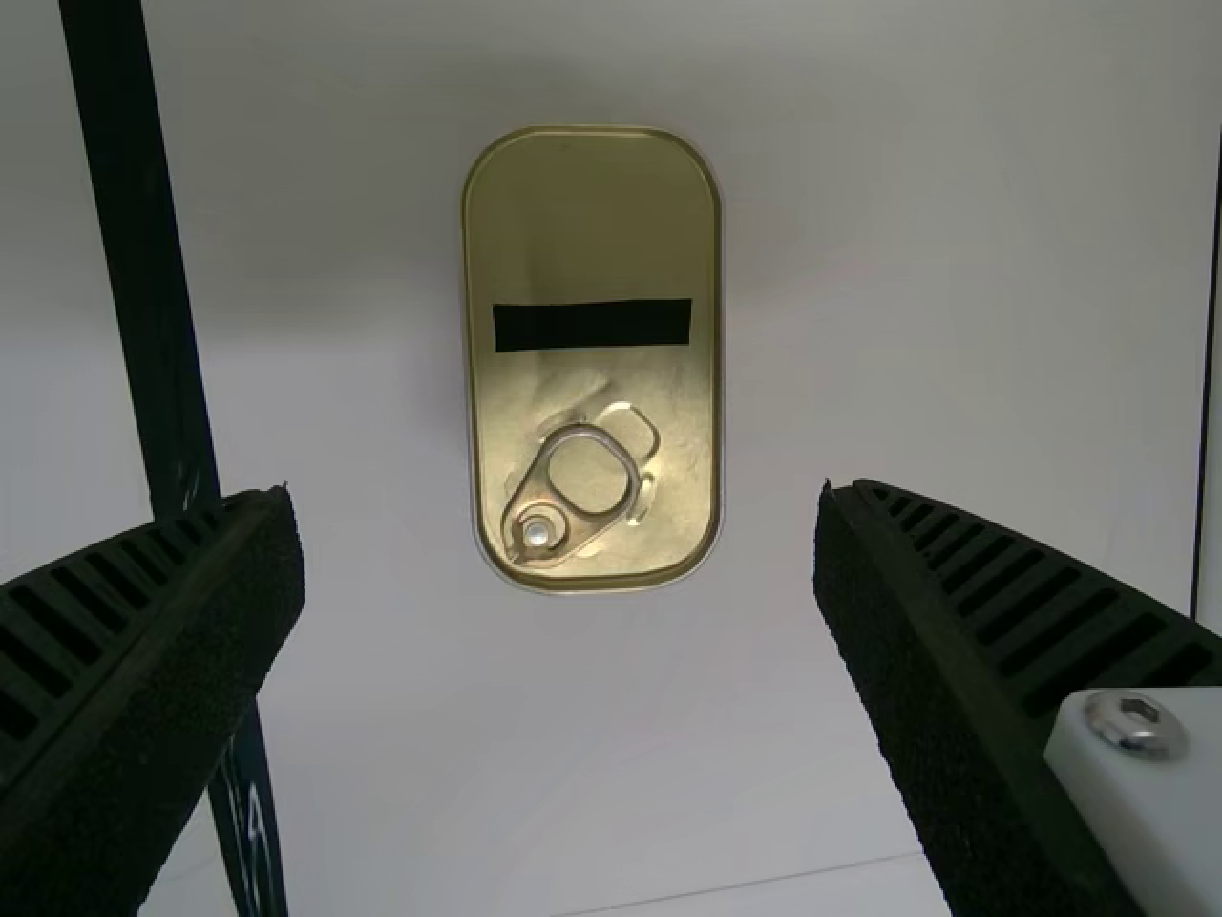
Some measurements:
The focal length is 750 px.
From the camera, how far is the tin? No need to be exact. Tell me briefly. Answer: The tin has a depth from the camera of 16 cm.
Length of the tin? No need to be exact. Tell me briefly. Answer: At full length, the tin measures close to 10 cm.
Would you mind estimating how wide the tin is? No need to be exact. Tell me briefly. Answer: The tin is approximately 6 cm in width.
